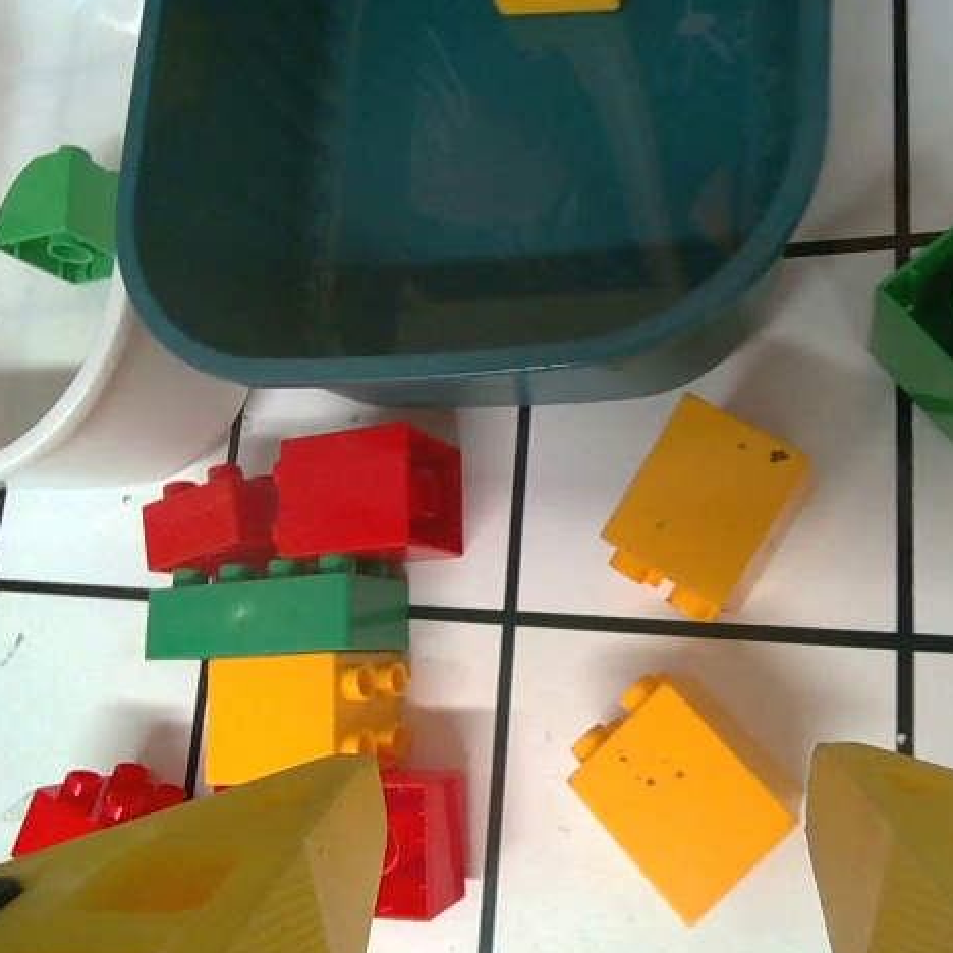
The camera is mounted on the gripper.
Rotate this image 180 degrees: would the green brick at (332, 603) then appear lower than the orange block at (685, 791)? yes
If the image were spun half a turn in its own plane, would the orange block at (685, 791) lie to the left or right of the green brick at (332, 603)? left
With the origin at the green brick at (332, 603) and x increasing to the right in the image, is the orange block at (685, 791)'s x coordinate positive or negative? positive
